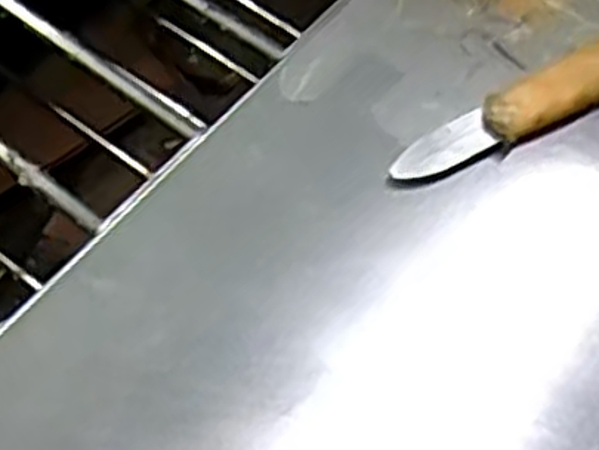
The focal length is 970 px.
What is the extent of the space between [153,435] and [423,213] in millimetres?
152

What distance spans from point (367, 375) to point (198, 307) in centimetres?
7.9

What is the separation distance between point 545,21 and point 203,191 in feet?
0.65

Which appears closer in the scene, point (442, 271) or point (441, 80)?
point (442, 271)

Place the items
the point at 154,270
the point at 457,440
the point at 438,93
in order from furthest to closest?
the point at 438,93 → the point at 154,270 → the point at 457,440

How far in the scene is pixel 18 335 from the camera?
0.41 metres

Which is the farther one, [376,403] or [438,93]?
[438,93]

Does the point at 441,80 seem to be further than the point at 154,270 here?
Yes

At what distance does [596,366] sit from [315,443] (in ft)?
0.39

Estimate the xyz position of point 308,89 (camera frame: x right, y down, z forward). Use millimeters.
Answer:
(4, -67, 476)

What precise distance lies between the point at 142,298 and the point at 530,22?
0.789 ft

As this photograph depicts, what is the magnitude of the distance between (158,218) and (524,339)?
0.17 m

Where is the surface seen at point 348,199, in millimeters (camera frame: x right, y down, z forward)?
(22, -12, 445)

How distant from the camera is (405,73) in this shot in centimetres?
48.0

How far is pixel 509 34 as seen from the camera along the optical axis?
0.49 m

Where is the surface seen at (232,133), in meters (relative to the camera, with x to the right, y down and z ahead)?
(-0.032, -0.044, 0.465)

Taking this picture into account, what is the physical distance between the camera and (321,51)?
0.49 m

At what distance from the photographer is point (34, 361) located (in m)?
0.41

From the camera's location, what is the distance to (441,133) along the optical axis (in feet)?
1.49

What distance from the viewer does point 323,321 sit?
41.3cm

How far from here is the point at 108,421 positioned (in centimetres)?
39.4

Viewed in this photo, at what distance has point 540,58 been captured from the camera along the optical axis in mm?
482

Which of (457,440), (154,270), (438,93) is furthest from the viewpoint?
(438,93)
